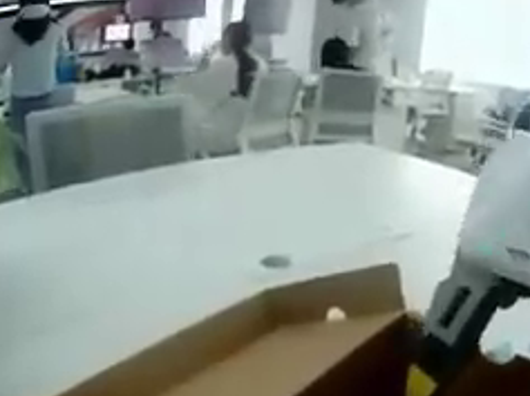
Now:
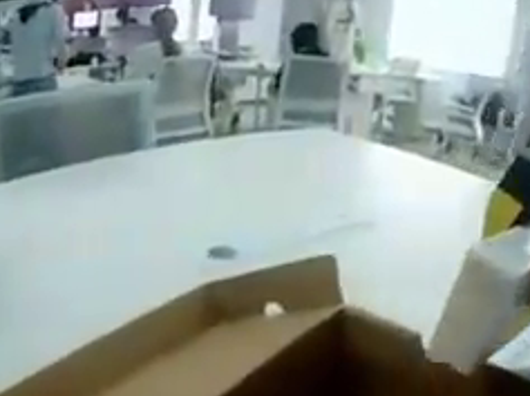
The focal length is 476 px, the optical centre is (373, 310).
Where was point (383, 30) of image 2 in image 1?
[415, 43]
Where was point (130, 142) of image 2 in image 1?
[172, 154]
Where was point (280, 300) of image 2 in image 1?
[342, 306]
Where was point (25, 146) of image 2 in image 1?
[67, 156]
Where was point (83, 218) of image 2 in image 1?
[133, 226]
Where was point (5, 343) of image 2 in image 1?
[63, 345]
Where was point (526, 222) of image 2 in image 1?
moved
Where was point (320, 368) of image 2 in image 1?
[384, 369]
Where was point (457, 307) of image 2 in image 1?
moved
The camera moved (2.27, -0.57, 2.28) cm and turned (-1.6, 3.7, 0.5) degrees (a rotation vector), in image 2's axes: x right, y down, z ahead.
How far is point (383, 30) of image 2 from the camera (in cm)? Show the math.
In image 1: (415, 43)
Lens distortion: too large to triangulate
Depth by eye ≈ 501.7 cm
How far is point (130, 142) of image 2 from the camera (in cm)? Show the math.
In image 1: (172, 154)
Lens distortion: too large to triangulate
Depth by eye ≈ 102.0 cm
